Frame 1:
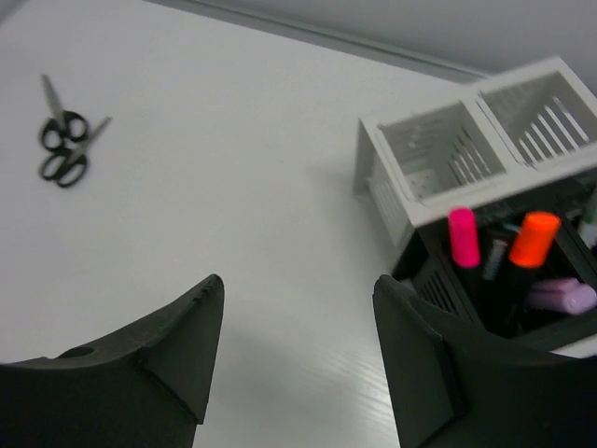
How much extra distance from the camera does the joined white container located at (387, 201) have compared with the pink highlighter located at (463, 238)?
In this image, the joined white container located at (387, 201) is behind the pink highlighter located at (463, 238) by roughly 107 mm.
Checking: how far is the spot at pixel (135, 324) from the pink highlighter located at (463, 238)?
Measured in 3D, the distance from the spot at pixel (135, 324) to the pink highlighter located at (463, 238) is 208 mm.
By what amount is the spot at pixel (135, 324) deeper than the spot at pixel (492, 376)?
The spot at pixel (135, 324) is farther from the camera than the spot at pixel (492, 376) by 37 mm.
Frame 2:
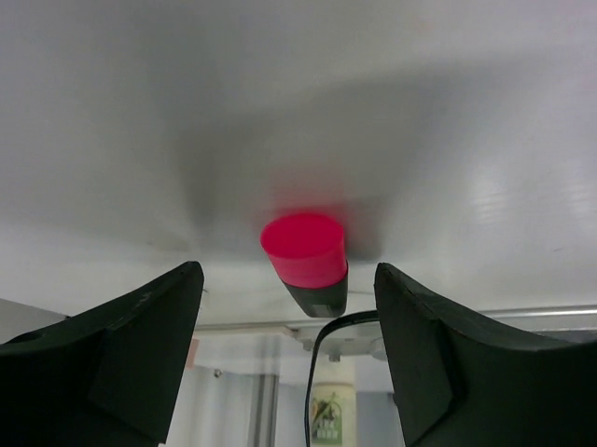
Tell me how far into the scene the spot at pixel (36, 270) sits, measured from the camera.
In camera coordinates, the spot at pixel (36, 270) has a depth of 192 mm.
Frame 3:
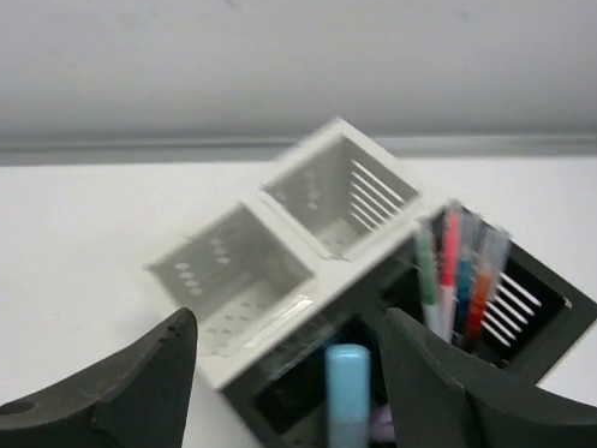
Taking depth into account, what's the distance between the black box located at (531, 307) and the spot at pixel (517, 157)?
A straight line from the black box located at (531, 307) to the spot at pixel (517, 157) would be 254 mm long.
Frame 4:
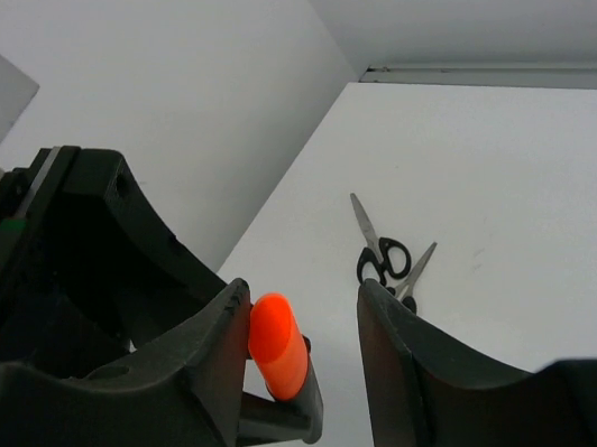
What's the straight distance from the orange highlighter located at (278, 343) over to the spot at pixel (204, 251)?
The actual distance between the orange highlighter located at (278, 343) and the spot at pixel (204, 251) is close to 622 mm.
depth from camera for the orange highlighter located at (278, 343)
Along the camera's viewing axis, the orange highlighter located at (278, 343) is 143 mm out.
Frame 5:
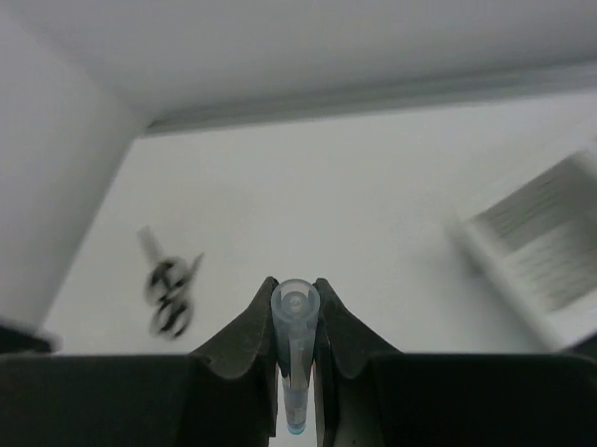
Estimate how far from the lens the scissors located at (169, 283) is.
The scissors located at (169, 283) appear at a camera distance of 547 mm.
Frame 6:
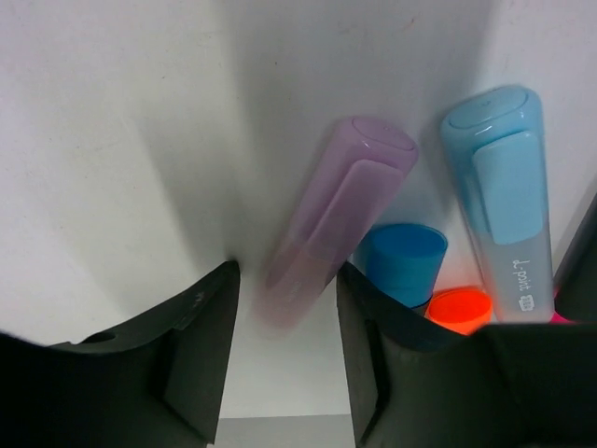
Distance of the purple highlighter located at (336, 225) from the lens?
Looking through the camera, the purple highlighter located at (336, 225) is about 114 mm away.
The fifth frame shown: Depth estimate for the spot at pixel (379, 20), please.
The range from the camera to the spot at pixel (379, 20) is 467 mm.
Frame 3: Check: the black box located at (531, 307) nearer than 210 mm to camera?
No.
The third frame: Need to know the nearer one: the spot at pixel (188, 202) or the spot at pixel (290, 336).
Checking the spot at pixel (188, 202) against the spot at pixel (290, 336), the one with less depth is the spot at pixel (290, 336).
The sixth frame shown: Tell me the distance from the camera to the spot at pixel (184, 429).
Measured from the camera, the spot at pixel (184, 429) is 83 mm away.
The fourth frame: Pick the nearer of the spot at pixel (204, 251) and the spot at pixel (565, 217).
Of the spot at pixel (204, 251) and the spot at pixel (565, 217), the shallower in depth is the spot at pixel (565, 217).
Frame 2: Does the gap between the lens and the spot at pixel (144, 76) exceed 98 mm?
No.
